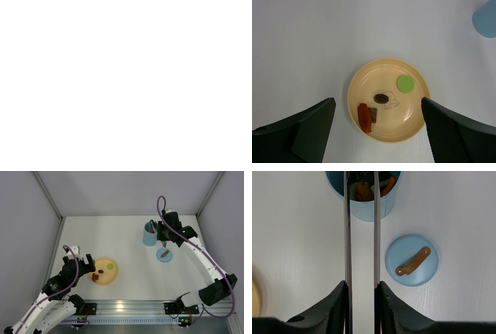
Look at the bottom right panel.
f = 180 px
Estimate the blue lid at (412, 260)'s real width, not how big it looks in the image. 4.1 inches
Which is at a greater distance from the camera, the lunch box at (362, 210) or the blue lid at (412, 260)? the blue lid
